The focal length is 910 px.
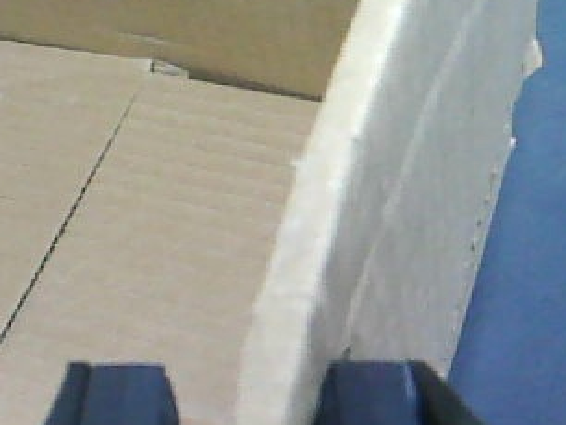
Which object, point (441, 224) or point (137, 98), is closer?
point (441, 224)

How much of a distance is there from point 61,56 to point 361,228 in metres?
0.310

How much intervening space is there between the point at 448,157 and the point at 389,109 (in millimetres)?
68

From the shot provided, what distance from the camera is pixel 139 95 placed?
0.368 m

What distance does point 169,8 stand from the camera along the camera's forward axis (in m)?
0.340

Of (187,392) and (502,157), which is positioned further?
(502,157)

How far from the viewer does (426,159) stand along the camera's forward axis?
0.141 metres

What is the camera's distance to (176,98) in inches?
14.32

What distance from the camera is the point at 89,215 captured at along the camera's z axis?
339 millimetres

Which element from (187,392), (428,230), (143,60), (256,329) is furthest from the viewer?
(143,60)

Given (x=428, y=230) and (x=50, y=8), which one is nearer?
(x=428, y=230)

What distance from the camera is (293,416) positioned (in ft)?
0.294

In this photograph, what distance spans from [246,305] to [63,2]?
0.149 metres

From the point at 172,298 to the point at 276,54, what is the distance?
0.099 m

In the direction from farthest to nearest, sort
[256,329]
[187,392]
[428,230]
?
[187,392], [428,230], [256,329]

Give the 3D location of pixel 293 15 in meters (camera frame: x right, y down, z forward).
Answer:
(0.003, -0.069, 0.316)

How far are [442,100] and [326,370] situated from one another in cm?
6.0

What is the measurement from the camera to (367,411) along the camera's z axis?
95 millimetres

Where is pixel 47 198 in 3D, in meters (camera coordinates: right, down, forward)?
(-0.091, -0.005, 0.348)

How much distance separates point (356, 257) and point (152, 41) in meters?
0.277

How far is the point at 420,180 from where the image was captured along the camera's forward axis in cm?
13.9

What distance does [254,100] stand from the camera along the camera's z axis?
357mm

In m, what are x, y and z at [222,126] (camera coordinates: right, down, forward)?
(-0.023, -0.033, 0.352)
